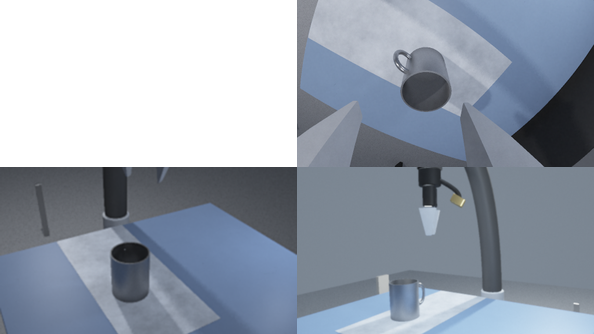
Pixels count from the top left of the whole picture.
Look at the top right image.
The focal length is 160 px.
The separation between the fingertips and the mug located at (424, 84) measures 27 centimeters.
